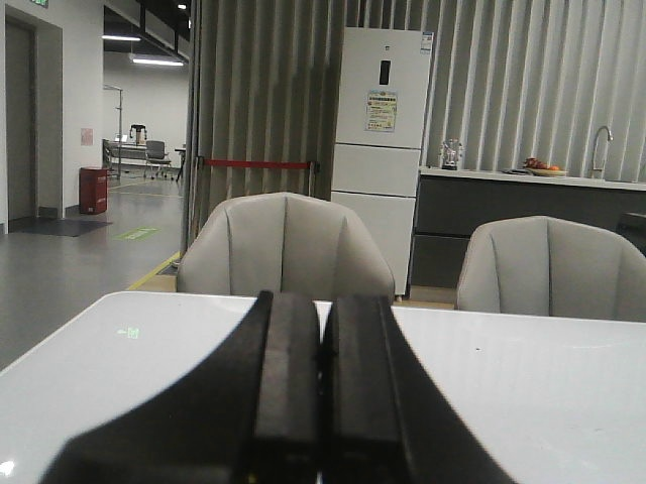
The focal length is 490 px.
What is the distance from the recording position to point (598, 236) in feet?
3.678

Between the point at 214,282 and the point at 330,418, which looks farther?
the point at 214,282

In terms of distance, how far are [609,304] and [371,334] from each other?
116.8 centimetres

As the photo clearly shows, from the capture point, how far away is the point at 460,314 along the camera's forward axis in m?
0.938

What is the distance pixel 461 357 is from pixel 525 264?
1.557 ft

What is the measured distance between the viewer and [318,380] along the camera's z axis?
0.086 meters

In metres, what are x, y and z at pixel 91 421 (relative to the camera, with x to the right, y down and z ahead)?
(-0.235, 0.205, 0.504)

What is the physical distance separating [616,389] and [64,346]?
2.430 feet

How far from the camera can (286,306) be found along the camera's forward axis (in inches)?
4.22

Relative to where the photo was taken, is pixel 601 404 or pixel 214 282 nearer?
pixel 601 404

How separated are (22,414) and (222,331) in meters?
0.304

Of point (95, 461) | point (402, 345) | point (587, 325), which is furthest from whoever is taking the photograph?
point (587, 325)

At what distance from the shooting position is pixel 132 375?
60.8 cm

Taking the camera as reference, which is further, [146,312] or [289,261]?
[289,261]

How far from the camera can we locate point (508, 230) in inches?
45.11

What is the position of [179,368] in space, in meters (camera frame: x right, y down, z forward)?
(-0.185, 0.190, 0.635)

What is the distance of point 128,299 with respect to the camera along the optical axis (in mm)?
904

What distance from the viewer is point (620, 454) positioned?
50.1 cm

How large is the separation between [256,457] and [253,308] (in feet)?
0.123

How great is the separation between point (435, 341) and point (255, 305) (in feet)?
2.389

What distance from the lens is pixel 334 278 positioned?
1177mm

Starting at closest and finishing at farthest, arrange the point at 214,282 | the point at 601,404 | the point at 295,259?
1. the point at 601,404
2. the point at 214,282
3. the point at 295,259

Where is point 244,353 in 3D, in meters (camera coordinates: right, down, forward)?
(-0.014, 0.024, 0.088)
